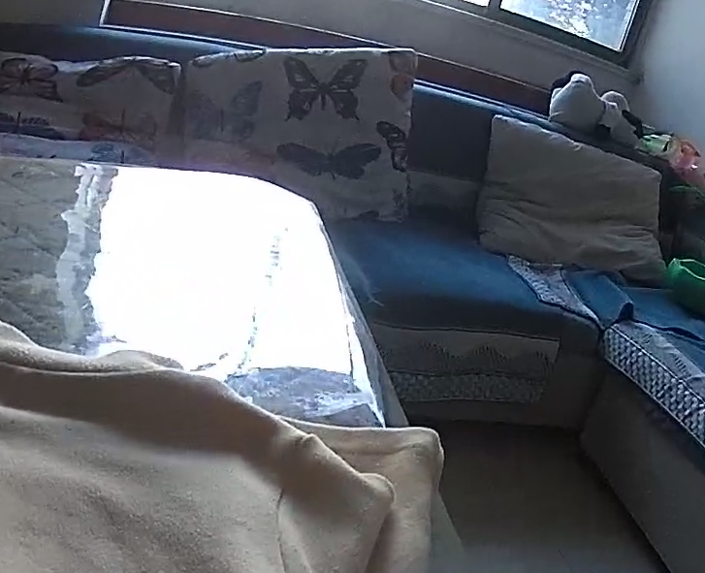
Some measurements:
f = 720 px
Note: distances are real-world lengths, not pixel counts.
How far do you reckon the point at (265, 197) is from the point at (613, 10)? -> 280 cm
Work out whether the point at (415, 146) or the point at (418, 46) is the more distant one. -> The point at (418, 46)
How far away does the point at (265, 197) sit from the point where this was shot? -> 59 cm
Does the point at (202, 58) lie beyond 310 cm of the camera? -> No
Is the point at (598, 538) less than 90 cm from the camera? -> No
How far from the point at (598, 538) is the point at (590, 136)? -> 133 cm
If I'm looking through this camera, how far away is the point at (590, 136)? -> 218 cm
